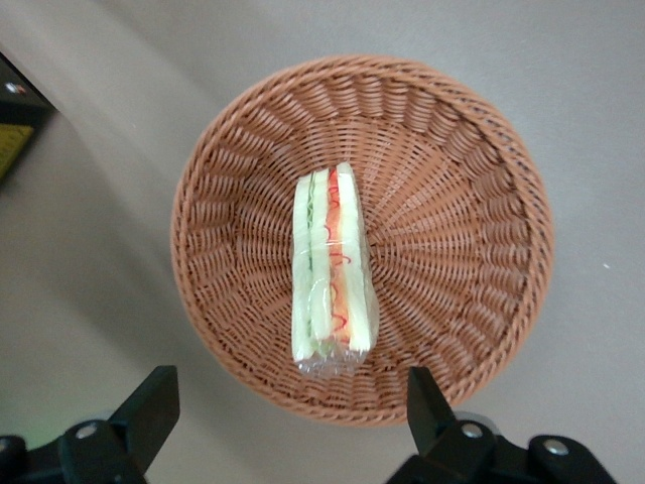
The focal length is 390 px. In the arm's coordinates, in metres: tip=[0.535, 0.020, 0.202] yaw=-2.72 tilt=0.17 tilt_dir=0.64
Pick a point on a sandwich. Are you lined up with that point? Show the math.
Sandwich: pixel (331, 267)
Spot straight below the gripper: (329, 298)
Offset right in the picture: about -0.002 m
Offset up in the picture: about 0.016 m
Picture right, in the arm's axes = (cos(yaw), sin(yaw)) = (cos(-2.72), sin(-2.72)) = (-0.912, -0.409)
Picture up, in the arm's axes = (-sin(yaw), cos(yaw)) = (0.409, -0.912)
Move = offset right * picture right + offset up * picture up = -0.002 * (-0.912, -0.409) + 0.016 * (0.409, -0.912) = (0.008, -0.014) m
Goal = tip + move = (0.535, 0.020) + (0.008, -0.014) = (0.543, 0.006) m
Length of the move = sqrt(0.008^2 + (-0.014)^2) = 0.016 m
Lined up (within 0.02 m)? 0.016 < 0.02, so yes
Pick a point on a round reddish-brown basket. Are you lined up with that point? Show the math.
Round reddish-brown basket: pixel (474, 152)
Spot straight below the gripper: (329, 298)
Offset right in the picture: about 0.100 m
Offset up in the picture: about 0.093 m
Picture right, in the arm's axes = (cos(yaw), sin(yaw)) = (cos(-2.72), sin(-2.72)) = (-0.912, -0.409)
Picture up, in the arm's axes = (-sin(yaw), cos(yaw)) = (0.409, -0.912)
Move = offset right * picture right + offset up * picture up = 0.100 * (-0.912, -0.409) + 0.093 * (0.409, -0.912) = (-0.053, -0.126) m
Goal = tip + move = (0.535, 0.020) + (-0.053, -0.126) = (0.482, -0.106) m
Length of the move = sqrt((-0.053)^2 + (-0.126)^2) = 0.137 m
Lined up (within 0.02 m)? 0.137 >= 0.02, so no
